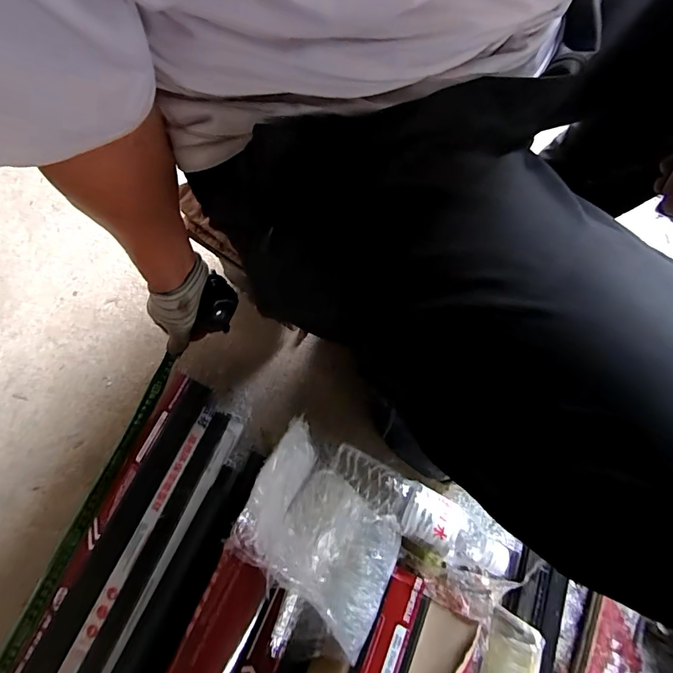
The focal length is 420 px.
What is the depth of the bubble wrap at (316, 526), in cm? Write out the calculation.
Edge pixels: (297, 419), (353, 662)
Actual size ≈ 26.9 cm
Size in the image = sqrt((353 - 297)^2 + (662 - 419)^2) = 249 px
Depth = focal length * actual size / size in the image = 420 * 26.9 / 249 = 45.4 cm
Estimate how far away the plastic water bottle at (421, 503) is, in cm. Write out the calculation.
Edge pixels: (331, 458), (510, 567)
Actual size ≈ 25.7 cm
Size in the image = sqrt((510 - 331)^2 + (567 - 458)^2) = 210 px
Depth = focal length * actual size / size in the image = 420 * 25.7 / 210 = 51.4 cm
